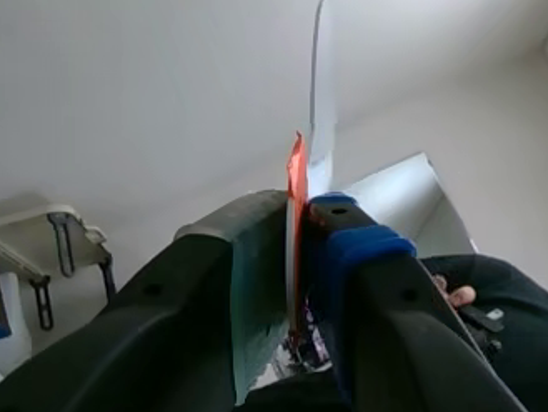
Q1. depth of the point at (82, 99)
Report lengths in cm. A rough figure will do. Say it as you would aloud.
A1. One hundred seventy-six centimetres

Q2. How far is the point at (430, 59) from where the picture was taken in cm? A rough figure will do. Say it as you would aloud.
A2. Two hundred twenty-eight centimetres

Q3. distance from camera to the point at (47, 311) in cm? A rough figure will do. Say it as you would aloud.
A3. Two hundred fifty-six centimetres

